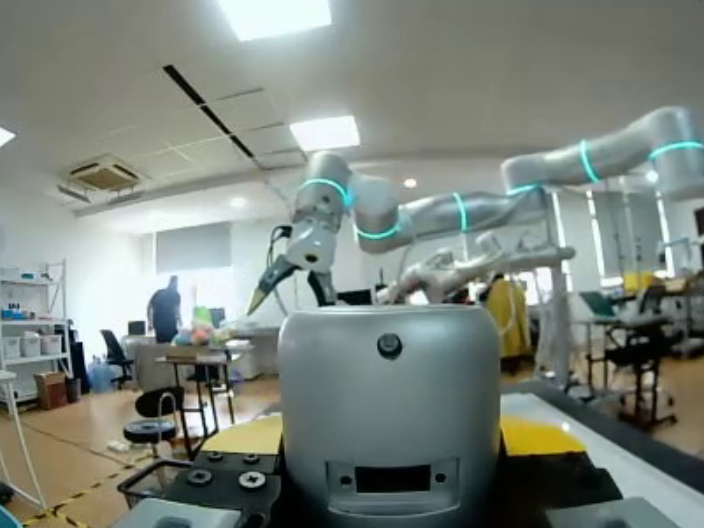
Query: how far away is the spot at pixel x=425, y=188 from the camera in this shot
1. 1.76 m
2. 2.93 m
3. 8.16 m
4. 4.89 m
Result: 4
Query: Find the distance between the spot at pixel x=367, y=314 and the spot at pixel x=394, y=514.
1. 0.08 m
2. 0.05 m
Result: 2
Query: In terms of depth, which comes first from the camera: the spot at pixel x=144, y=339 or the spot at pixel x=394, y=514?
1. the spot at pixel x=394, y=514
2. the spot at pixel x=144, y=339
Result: 1
